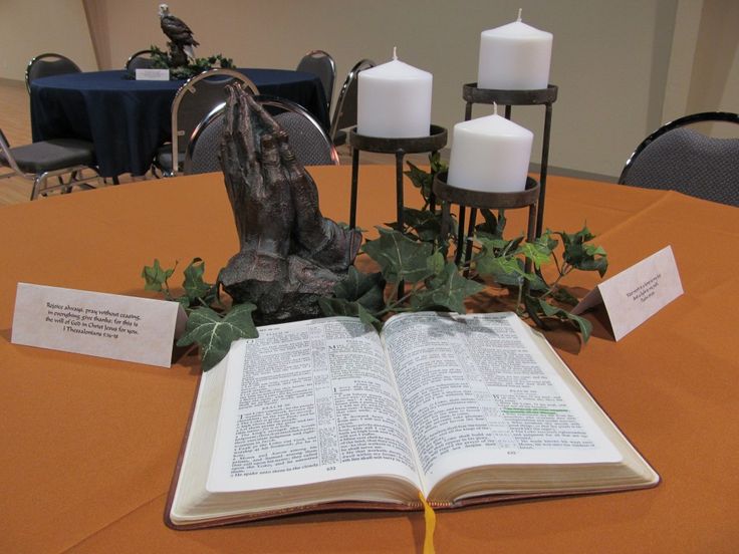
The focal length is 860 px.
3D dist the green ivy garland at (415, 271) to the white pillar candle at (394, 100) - 16 centimetres
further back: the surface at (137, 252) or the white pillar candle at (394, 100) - The surface at (137, 252)
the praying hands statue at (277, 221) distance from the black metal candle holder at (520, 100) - 25 centimetres
